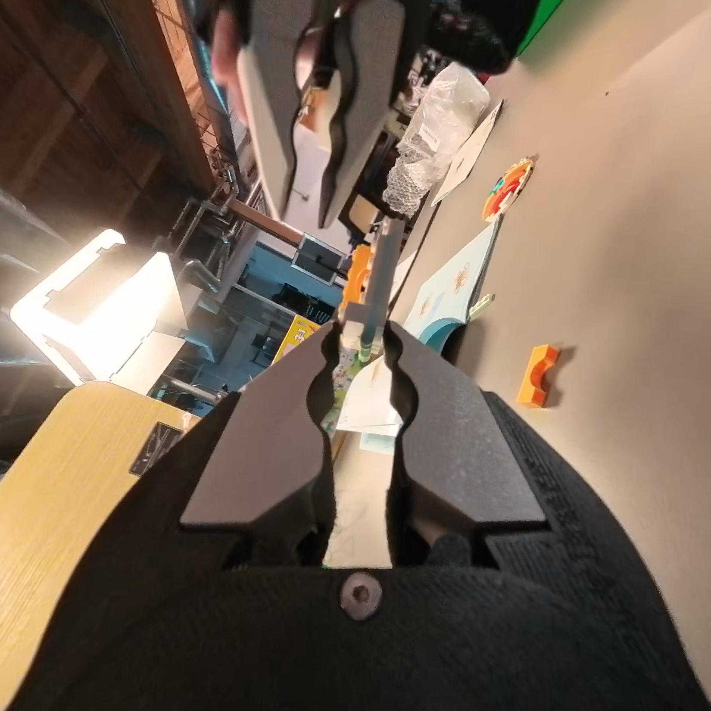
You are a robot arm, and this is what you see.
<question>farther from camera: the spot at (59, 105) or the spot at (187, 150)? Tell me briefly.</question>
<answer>Farther: the spot at (187, 150)</answer>
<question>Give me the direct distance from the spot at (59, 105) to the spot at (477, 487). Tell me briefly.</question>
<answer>Somewhere around 3.90 m.</answer>
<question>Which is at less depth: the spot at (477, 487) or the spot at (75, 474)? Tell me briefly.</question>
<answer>That's the spot at (477, 487).</answer>
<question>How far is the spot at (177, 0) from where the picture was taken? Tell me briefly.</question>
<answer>It's 2.74 m away.</answer>
